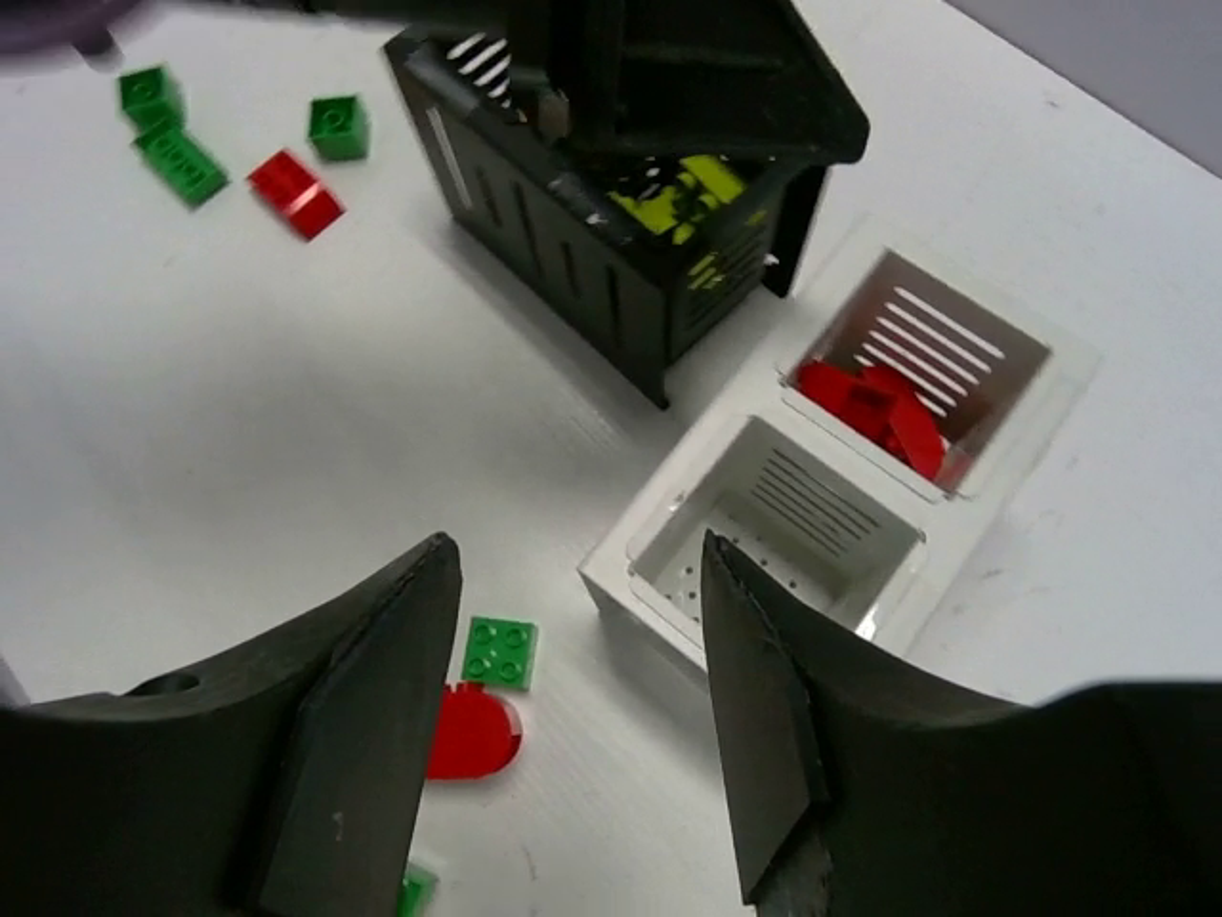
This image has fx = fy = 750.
**I want to know how far the low red block at (478, 740) is from the small green cube at (337, 119).**
15.5 inches

**the small green cube at (337, 119), width**
1.5 inches

**The low red block at (478, 740) — depth?**
13.5 inches

**Can you tell me which is farther away, the white basket at (850, 530) or the small green cube at (337, 119)?**
The small green cube

